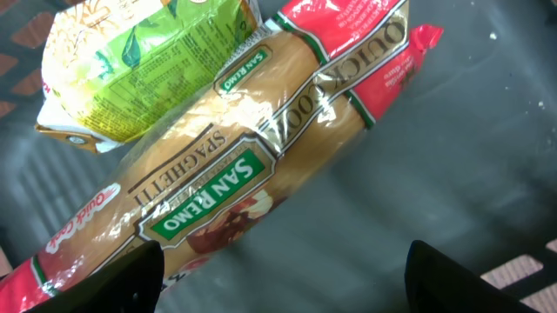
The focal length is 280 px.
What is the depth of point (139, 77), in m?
0.145
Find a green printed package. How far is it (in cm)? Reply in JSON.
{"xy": [136, 51], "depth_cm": 13.9}
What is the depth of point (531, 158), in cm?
16.3
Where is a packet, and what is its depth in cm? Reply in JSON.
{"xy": [314, 77], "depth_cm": 13.6}
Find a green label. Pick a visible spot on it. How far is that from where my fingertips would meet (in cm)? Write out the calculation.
Where the fingertips would meet: pixel (276, 257), depth ≈ 9.5 cm
Green label: pixel (246, 166), depth ≈ 14.1 cm
Forward = object depth - fingertip depth = 14.1 - 9.5 = 4.6 cm
Right of the fingertips ≈ -1.5 cm
Down from the fingertips ≈ -2.9 cm
Distance = √(forward² + right² + down²) = √(4.6² + (-1.5)² + (-2.9)²) = 5.6 cm
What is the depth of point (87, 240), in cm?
14.2
